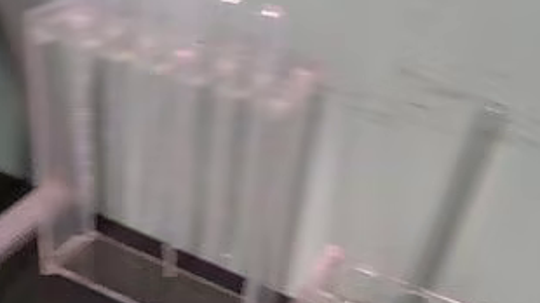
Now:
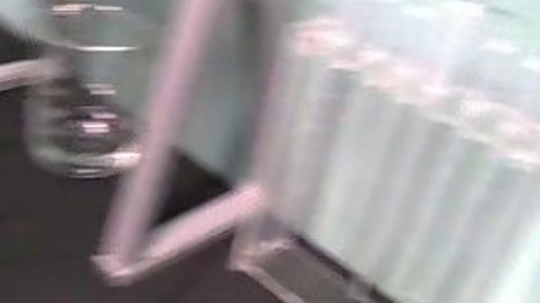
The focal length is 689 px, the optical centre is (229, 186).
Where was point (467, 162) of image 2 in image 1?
[237, 119]
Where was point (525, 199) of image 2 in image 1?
[298, 143]
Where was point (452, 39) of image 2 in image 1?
[185, 0]
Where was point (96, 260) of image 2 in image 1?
out of view
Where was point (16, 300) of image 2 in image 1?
out of view
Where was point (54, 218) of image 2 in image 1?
out of view
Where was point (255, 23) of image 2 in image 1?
out of view
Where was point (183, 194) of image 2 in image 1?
out of view
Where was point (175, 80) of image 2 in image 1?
out of view
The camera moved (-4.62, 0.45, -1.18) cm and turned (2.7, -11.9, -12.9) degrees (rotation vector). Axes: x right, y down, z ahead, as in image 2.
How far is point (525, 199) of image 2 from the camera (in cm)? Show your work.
Match in image 1: (298, 143)
Lens distortion: small
Corrected for the turn = (298, 143) rotated by (-2.7, 11.9, 12.9) degrees = (451, 208)
Disparity in x = 451 − 525 = -74 px
Pixels from centre = 451 − 229 = 222 px
Depth = (focal length × move right − pixels from centre × move ahead) ÷ disparity = (689 × (-4.62) − 222 × (-1.18)) ÷ (-74) = (-3183.18 − (-261.96)) ÷ (-74) = -2921.22 ÷ (-74) = 39.5 cm
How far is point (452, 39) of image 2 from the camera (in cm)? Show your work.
Match in image 1: (185, 0)
Lens distortion: small
Corrected for the turn = (185, 0) rotated by (-2.7, 11.9, 12.9) degrees = (367, 43)
Disparity in x = 367 − 452 = -85 px
Pixels from centre = 367 − 229 = 138 px
Depth = (focal length × move right − pixels from centre × move ahead) ÷ disparity = (689 × (-4.62) − 138 × (-1.18)) ÷ (-85) = (-3183.18 − (-162.84)) ÷ (-85) = -3020.34 ÷ (-85) = 35.5 cm
